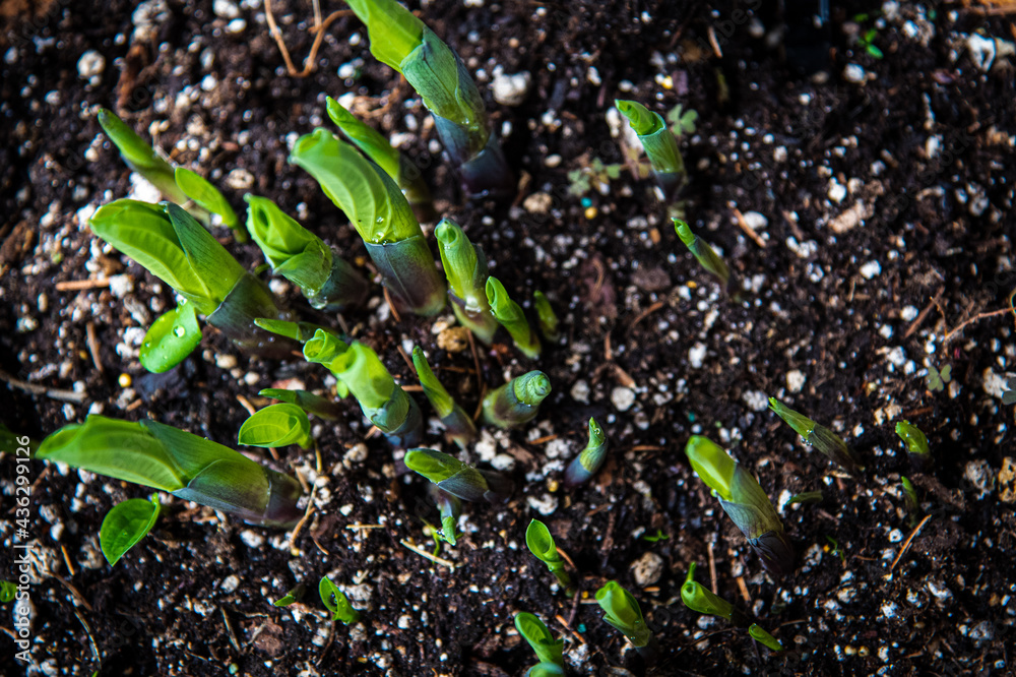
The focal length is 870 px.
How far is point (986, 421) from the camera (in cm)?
23.7
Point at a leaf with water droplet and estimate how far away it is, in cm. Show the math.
Location: (171, 339)
Endpoints: (146, 368), (194, 310)
Apparent span = √((194 - 146)² + (368 - 310)²) = 75 px
Actual span ≈ 1.8 cm
Depth = focal length · actual span / apparent span = 870 · 1.8 / 75 = 20.9 cm
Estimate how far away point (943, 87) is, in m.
0.261
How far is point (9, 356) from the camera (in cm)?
25.6
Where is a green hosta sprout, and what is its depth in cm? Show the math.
Location: (178, 467)
Endpoints: (52, 434), (296, 501)
Apparent span = √((296 - 52)² + (501 - 434)²) = 253 px
Actual span ≈ 5.5 cm
Depth = focal length · actual span / apparent span = 870 · 5.5 / 253 = 18.9 cm
